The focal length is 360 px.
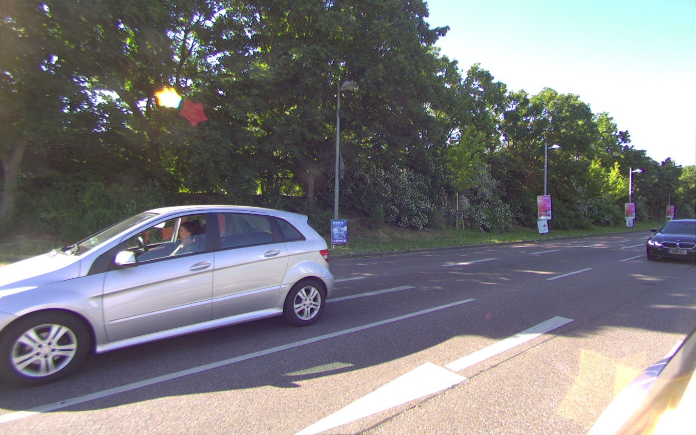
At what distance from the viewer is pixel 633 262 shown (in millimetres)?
11330

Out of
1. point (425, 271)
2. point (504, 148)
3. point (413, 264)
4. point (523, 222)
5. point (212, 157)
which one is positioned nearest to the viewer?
point (425, 271)

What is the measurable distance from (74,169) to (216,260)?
13154 mm

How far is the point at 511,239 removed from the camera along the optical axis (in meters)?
20.2

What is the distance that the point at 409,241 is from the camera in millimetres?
17262

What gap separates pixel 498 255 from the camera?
13.5 m

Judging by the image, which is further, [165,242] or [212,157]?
[212,157]

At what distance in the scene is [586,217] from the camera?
33.1 meters

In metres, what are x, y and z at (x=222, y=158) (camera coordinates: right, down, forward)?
(-4.27, -1.87, 12.64)

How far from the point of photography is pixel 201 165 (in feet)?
46.4

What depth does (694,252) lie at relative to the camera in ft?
38.6

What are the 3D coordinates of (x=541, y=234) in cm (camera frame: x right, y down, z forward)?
(1310, 134, 2385)

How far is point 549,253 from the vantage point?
14451mm

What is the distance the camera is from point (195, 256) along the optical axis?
158 inches

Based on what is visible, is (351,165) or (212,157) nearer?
(212,157)

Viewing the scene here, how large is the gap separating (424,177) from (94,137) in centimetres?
1740

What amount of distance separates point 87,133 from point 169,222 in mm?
13616

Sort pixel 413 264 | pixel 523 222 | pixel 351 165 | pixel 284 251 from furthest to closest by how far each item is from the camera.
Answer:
1. pixel 523 222
2. pixel 351 165
3. pixel 413 264
4. pixel 284 251

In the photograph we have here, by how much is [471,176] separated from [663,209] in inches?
2292

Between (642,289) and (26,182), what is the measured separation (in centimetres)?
1837

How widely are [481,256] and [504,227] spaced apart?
12.7 metres

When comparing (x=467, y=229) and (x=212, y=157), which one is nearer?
(x=212, y=157)

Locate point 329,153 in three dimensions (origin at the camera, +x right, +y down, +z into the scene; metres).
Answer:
(-0.57, -2.32, 14.52)
